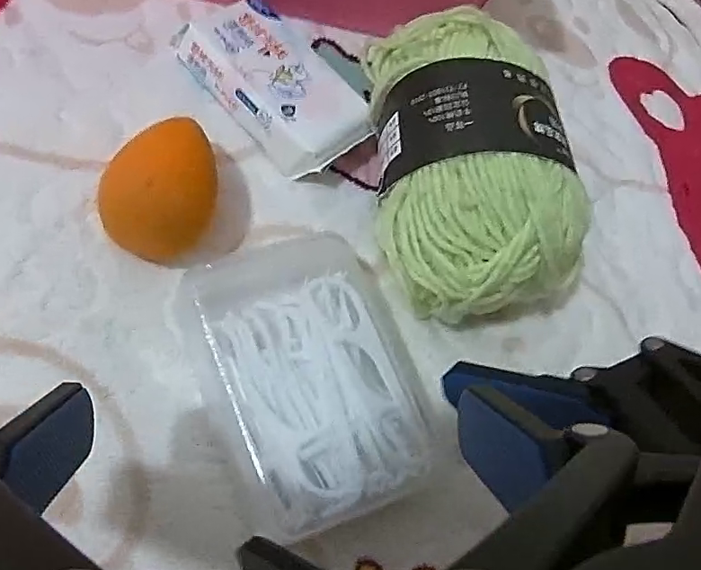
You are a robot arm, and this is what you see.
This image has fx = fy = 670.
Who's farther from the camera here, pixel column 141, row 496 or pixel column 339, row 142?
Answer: I'd go with pixel column 339, row 142.
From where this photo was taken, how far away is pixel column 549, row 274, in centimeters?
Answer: 22.8 cm.
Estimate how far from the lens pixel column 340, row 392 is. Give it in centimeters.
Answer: About 19.4 cm.
